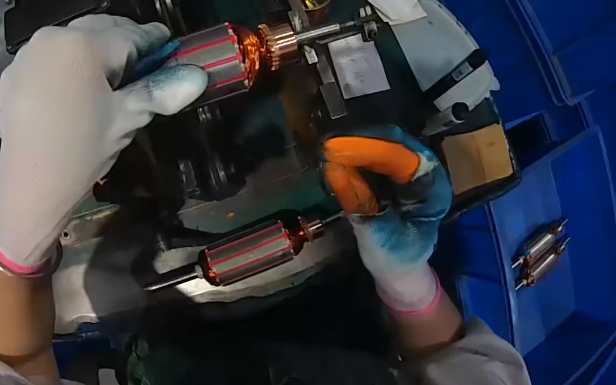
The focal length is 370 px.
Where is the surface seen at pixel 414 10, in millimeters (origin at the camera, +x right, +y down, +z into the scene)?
(143, -221, 415)

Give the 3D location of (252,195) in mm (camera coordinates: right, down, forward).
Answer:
(-59, 4, 393)

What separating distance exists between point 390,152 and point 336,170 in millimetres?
31

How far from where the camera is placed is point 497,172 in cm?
42.5

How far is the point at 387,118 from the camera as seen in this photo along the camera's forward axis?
15.79 inches

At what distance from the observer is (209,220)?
393 millimetres

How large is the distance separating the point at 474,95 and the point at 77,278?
1.757 feet

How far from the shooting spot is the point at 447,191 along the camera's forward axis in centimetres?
21.1

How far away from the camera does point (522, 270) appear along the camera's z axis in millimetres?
691

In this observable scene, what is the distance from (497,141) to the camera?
0.424m

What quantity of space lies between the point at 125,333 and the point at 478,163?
0.474 metres

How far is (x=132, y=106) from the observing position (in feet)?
0.534

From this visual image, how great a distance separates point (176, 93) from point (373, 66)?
267mm

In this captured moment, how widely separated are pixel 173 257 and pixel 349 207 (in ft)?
0.855

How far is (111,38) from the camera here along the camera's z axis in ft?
0.466

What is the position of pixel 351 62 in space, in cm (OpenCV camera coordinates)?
(5.1, -14.1, 38.8)

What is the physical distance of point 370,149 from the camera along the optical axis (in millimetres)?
195
